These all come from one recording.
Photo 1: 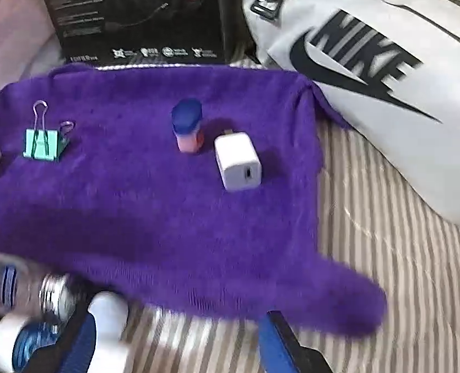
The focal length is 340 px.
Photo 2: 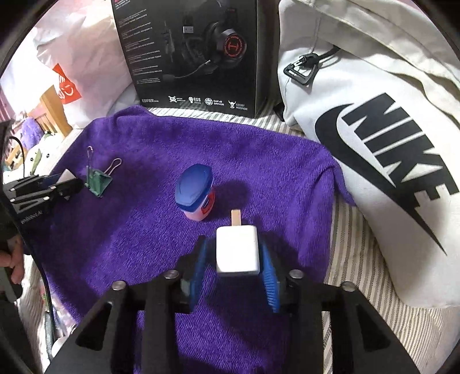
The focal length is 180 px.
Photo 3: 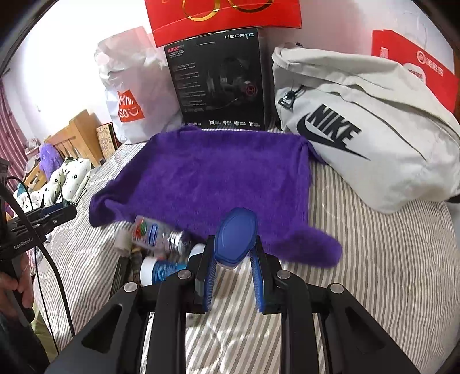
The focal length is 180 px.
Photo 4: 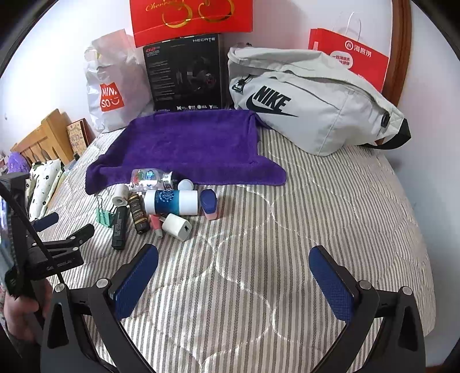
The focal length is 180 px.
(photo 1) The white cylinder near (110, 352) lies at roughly 144 millimetres from the camera.
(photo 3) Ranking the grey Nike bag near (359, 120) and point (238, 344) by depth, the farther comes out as the grey Nike bag near (359, 120).
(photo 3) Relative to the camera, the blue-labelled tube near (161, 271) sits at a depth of 156 millimetres.
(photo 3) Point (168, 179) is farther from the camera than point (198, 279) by 235 millimetres.
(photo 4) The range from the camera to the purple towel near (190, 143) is 360 millimetres.
